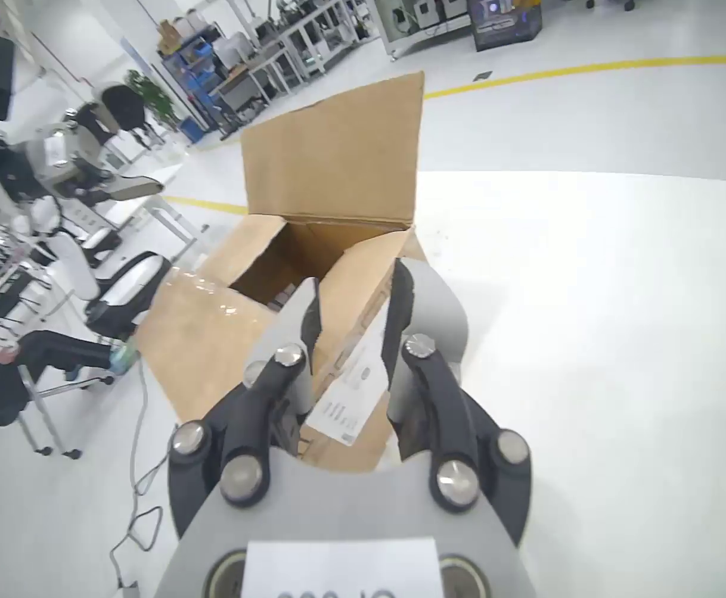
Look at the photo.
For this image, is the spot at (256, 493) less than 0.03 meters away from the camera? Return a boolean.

False

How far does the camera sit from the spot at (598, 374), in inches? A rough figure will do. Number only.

10

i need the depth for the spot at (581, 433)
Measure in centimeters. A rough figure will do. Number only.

24

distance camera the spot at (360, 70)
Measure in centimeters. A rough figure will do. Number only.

328

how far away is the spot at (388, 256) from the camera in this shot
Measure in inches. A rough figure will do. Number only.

9

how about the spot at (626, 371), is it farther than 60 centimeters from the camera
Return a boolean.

False

